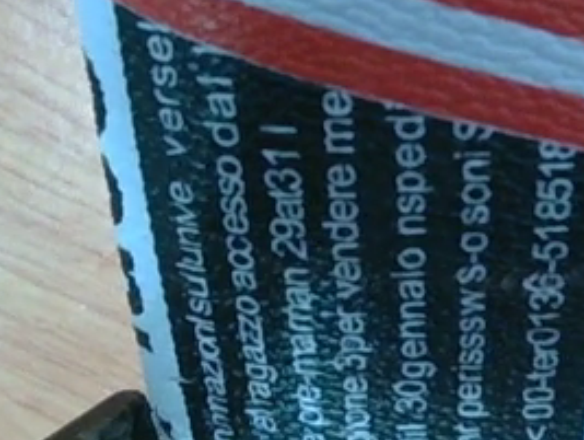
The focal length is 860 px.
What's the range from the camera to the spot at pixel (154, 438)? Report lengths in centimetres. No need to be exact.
Roughly 10cm.
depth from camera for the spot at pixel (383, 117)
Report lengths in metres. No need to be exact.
Roughly 0.06m from the viewpoint.
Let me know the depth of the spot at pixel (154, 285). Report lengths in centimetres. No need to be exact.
8cm or so.
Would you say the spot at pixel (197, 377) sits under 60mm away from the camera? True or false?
false
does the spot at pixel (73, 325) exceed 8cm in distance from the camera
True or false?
true
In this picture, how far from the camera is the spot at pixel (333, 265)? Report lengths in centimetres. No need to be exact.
The spot at pixel (333, 265) sits about 7cm away.
